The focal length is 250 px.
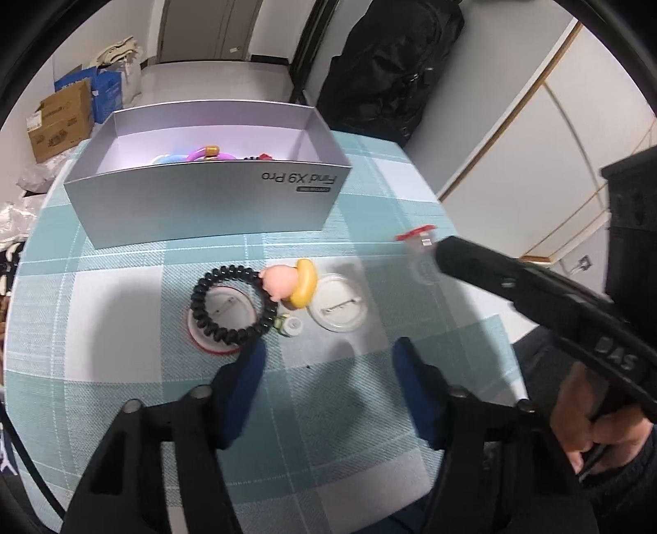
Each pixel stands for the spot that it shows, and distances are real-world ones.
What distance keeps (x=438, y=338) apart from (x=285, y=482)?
14.7 centimetres

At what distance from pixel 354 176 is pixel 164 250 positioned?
0.197m

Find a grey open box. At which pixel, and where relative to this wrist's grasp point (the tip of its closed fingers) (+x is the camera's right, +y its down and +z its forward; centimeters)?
[205,197], offset (-7.1, -8.3, -0.1)

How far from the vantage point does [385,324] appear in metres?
0.171

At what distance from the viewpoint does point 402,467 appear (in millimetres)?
121

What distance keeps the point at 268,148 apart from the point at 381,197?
0.122 meters

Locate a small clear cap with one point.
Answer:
[292,327]

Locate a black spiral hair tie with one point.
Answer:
[230,302]

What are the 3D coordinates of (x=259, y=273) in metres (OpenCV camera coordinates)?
(-0.041, -0.004, 0.150)

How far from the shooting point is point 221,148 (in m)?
0.189

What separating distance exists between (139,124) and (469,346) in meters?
0.334

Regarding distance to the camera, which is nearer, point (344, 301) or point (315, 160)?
point (344, 301)

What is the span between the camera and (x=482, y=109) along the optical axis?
29.7cm

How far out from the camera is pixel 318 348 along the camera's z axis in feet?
0.483

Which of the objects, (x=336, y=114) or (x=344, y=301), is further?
(x=336, y=114)

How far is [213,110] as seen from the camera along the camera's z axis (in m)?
0.157

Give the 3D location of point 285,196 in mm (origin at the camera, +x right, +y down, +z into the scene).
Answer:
(-27, -52, 152)

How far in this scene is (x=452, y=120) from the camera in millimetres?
363

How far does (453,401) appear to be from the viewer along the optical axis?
0.216ft

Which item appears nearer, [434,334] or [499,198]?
[434,334]
